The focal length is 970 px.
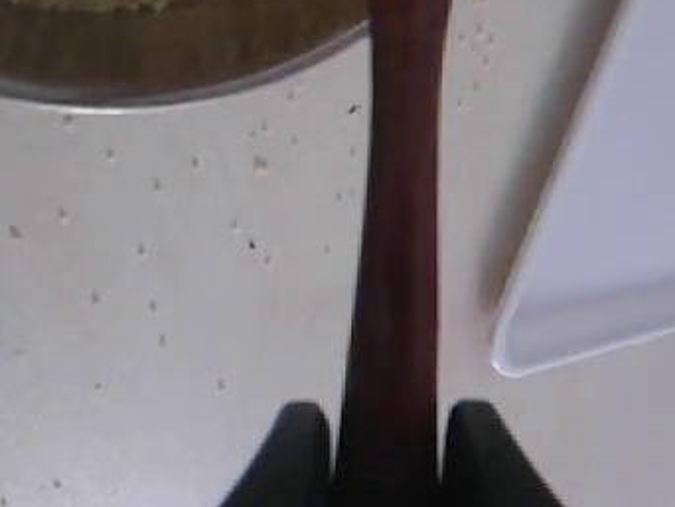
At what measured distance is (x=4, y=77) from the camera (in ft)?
0.403

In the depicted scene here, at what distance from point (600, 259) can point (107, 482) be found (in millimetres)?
197

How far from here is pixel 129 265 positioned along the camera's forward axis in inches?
9.24

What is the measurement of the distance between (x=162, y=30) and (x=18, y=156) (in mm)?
70

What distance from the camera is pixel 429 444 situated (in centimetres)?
10.7

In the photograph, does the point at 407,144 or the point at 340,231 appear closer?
the point at 407,144

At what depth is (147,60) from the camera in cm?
14.0

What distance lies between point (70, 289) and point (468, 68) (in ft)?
0.397

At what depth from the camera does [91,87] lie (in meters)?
0.131

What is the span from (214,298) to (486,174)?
9.6 cm

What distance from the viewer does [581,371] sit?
413 millimetres

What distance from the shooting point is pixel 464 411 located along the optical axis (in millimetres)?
114

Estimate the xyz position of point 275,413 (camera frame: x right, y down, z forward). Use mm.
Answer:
(-19, 49, 300)

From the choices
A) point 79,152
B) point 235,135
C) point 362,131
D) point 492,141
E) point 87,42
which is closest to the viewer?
point 87,42

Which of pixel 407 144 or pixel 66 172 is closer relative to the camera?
pixel 407 144

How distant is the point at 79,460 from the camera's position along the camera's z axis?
0.261 meters

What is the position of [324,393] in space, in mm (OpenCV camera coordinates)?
(-4, 44, 310)

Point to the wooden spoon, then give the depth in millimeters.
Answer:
(399, 178), 107 millimeters

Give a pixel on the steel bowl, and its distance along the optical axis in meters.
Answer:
[121, 50], 0.139 meters
